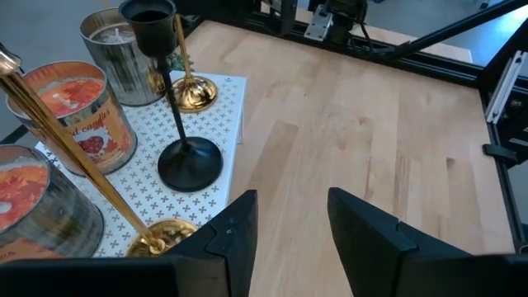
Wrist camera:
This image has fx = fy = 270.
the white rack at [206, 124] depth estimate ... 331 mm
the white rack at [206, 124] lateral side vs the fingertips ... Left
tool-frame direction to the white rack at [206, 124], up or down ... Down
